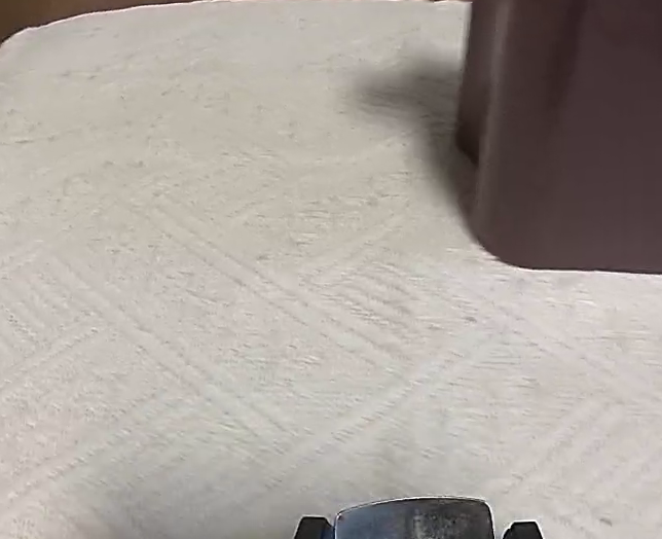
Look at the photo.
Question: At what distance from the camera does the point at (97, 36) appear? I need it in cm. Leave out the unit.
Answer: 30.5

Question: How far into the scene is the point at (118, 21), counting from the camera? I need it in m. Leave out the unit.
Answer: 0.318

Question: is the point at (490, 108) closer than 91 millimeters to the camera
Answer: nope

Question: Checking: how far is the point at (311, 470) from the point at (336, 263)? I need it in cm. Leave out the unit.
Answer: 6.5

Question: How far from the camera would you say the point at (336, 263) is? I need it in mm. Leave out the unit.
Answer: 183

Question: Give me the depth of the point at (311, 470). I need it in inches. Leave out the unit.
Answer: 5.4

